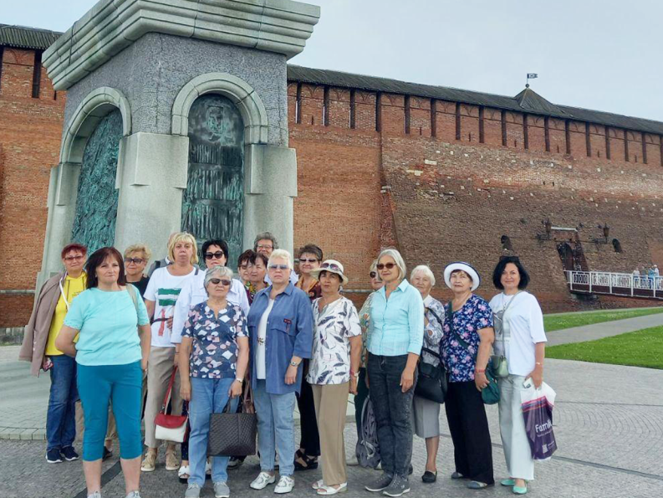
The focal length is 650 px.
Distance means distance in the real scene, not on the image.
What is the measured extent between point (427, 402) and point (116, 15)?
386 centimetres

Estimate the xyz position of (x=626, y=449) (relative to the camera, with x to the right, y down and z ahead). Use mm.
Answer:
(2064, 1403, 4566)

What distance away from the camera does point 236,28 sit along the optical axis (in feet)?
17.1

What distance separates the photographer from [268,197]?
5.18 meters

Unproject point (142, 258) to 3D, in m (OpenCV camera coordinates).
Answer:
(-1.23, 0.06, 4.20)

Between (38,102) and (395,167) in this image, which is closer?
(38,102)

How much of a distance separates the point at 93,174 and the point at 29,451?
2778 mm

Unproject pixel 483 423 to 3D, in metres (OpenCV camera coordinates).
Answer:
(0.85, 0.97, 3.63)

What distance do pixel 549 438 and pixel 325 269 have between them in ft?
4.99

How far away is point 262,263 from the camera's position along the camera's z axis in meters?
4.02

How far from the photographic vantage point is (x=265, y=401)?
11.6 feet

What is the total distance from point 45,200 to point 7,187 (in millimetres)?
1011

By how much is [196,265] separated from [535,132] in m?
24.3

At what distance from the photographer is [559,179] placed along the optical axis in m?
26.5

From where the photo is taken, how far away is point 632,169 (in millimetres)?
28135

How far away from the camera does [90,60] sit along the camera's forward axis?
18.9ft

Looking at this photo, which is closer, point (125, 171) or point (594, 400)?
point (125, 171)

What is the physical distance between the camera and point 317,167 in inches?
848

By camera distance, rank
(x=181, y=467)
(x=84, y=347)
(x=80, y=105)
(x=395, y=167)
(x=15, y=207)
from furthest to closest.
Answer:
(x=395, y=167)
(x=15, y=207)
(x=80, y=105)
(x=181, y=467)
(x=84, y=347)

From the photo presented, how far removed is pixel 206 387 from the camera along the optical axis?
3.34 metres

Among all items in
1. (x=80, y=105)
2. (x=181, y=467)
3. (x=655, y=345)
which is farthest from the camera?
(x=655, y=345)

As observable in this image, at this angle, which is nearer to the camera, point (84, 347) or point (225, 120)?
point (84, 347)

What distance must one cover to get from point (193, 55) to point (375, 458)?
10.9 ft
